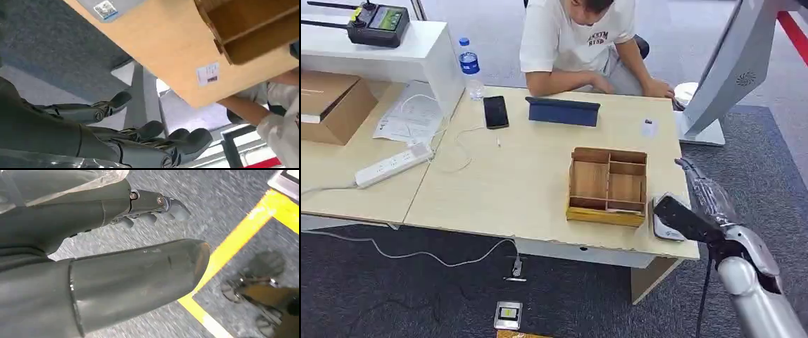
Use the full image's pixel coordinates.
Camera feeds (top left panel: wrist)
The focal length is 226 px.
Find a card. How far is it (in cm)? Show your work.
Position in the image: (207, 74)
Endpoints: (197, 78), (218, 71)
Size in pixels = √((218 − 197)² + (78 − 71)²) = 22 px
True size ≈ 5.4 cm
Depth = focal length × true size / size in pixels = 226 × 5.4 / 22 = 55.5 cm
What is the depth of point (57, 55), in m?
1.35
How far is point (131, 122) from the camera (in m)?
1.38
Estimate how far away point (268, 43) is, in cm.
24.1
